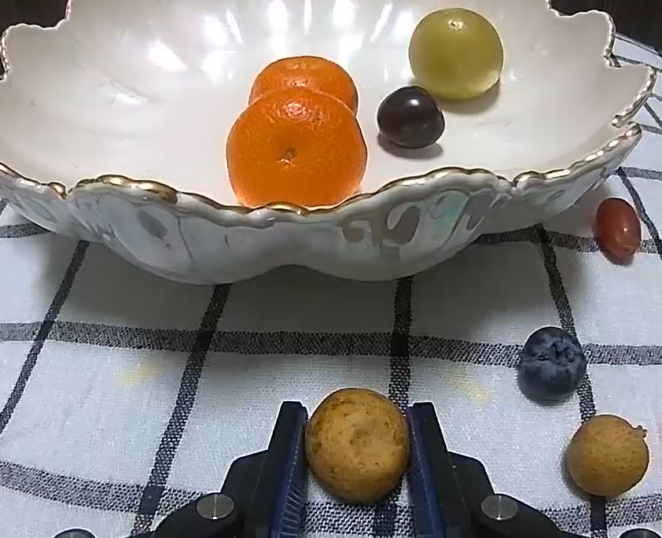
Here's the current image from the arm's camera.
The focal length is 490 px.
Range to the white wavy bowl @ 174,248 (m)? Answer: Roughly 0.103 meters
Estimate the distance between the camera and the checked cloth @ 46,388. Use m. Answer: Roughly 0.133 meters
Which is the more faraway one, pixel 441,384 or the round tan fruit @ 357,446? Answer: Pixel 441,384
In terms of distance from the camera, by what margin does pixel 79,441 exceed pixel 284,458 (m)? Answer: Roughly 0.031 meters
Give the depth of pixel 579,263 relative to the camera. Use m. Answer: Roughly 0.167 meters
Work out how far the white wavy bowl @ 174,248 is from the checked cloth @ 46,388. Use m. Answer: Roughly 0.077 meters
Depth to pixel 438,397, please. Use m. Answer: Roughly 0.133 meters
